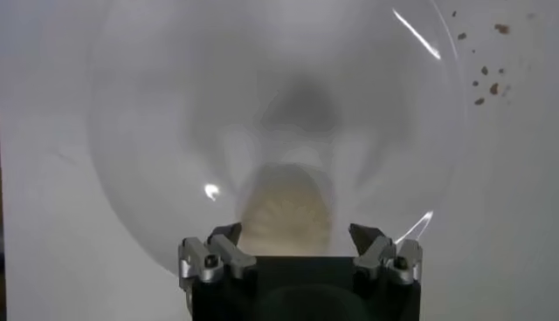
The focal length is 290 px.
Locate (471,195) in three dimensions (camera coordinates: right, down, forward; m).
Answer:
(0.181, 0.031, 0.276)

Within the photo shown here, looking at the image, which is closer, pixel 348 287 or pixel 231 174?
pixel 348 287

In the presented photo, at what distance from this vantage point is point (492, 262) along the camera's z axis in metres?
0.284

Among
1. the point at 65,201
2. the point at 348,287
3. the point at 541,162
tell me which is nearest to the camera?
the point at 348,287

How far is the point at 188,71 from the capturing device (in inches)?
9.44

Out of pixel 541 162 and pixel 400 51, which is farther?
pixel 541 162

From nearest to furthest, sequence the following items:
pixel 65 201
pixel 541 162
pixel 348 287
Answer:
pixel 348 287, pixel 65 201, pixel 541 162

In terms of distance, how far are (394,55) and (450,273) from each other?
0.704 ft

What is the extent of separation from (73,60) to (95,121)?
0.201ft

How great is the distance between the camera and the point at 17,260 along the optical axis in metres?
0.249

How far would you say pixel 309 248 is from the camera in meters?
0.261

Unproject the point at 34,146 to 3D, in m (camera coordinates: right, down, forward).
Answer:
(-0.209, -0.014, 0.242)

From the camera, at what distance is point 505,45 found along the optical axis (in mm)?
266

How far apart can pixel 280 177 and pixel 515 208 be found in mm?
233

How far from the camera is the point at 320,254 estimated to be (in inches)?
10.34

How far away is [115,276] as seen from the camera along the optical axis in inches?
10.14

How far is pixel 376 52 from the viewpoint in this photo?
253 mm

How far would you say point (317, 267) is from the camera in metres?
0.158

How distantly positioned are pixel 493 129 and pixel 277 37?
0.220 meters

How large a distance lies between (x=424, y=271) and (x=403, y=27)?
22.7 cm

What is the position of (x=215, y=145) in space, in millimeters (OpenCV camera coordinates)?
(-58, -16, 250)

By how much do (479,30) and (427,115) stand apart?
9.2 centimetres
